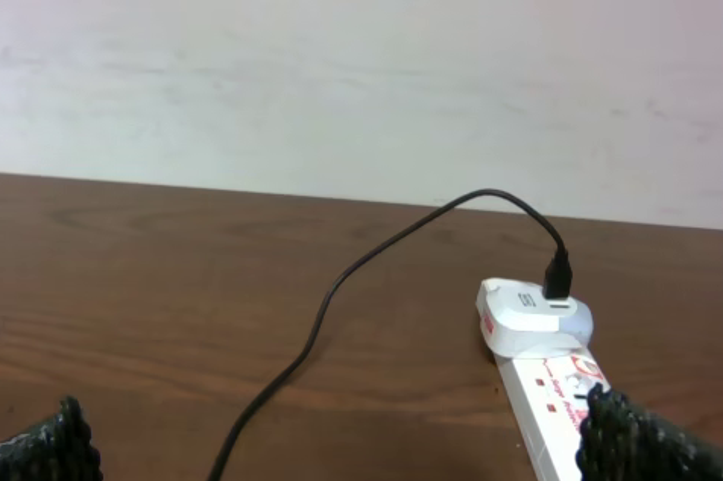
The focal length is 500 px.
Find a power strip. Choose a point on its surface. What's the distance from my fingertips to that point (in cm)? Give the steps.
Where the fingertips would meet: pixel (327, 451), depth ≈ 9.5 cm
Power strip: pixel (536, 328), depth ≈ 32.3 cm
Ahead = object depth − fingertip depth = 32.3 − 9.5 = 22.8 cm
Right of the fingertips ≈ 13.7 cm
Down from the fingertips ≈ 0.3 cm
Distance = √(ahead² + right² + down²) = √(22.8² + 13.7² + 0.3²) = 26.6 cm
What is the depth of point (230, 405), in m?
0.321
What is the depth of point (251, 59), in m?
0.537
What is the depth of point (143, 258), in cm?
47.3
